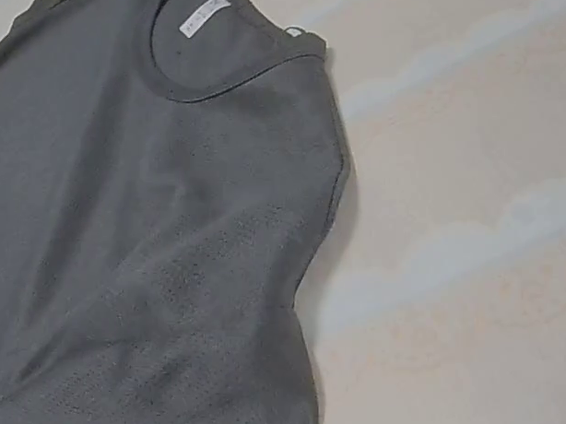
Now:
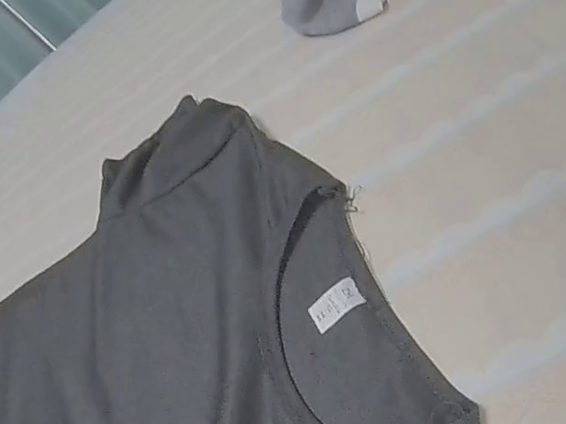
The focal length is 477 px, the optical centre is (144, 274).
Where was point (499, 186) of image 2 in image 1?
out of view
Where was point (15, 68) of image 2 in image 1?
out of view
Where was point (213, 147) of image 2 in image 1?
out of view
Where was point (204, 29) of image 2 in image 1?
out of view
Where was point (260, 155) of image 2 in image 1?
out of view
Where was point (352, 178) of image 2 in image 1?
out of view
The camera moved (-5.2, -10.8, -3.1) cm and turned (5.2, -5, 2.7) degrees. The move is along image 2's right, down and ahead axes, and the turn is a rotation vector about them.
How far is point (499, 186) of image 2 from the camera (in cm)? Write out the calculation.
Match in image 1: out of view, so can't triangulate
Depth by eye ~ 22.3 cm
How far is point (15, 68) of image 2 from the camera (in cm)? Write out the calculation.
Match in image 1: out of view, so can't triangulate
Depth by eye ~ 175.0 cm
